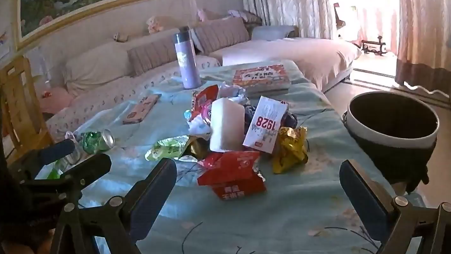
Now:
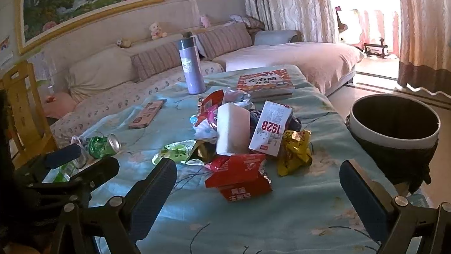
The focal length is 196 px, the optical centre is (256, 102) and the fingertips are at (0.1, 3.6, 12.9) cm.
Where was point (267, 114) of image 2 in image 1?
[262, 110]
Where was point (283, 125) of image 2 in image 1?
[278, 121]
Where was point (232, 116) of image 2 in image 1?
[226, 112]
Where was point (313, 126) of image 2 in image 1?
[309, 123]
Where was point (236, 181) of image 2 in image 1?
[229, 179]
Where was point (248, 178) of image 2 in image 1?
[241, 175]
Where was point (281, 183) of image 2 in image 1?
[275, 181]
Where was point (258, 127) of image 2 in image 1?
[253, 123]
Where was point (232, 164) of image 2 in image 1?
[226, 161]
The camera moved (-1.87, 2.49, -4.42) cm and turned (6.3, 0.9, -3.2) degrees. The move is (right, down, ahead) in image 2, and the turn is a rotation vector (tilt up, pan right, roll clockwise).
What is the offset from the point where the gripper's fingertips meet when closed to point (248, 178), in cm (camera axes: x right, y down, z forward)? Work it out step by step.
Same point in image 1: (241, 175)
Lens distortion: too large to triangulate
Estimated depth ≈ 21.4 cm
Right of the camera ≈ -0.9 cm
Down from the camera ≈ 8.6 cm
From the fingertips = (right, down, depth) - fingertips = (-0.9, 8.6, 21.4) - (0.1, 3.6, 12.9) = (-1.0, 5.0, 8.5) cm
Between the fingers? no
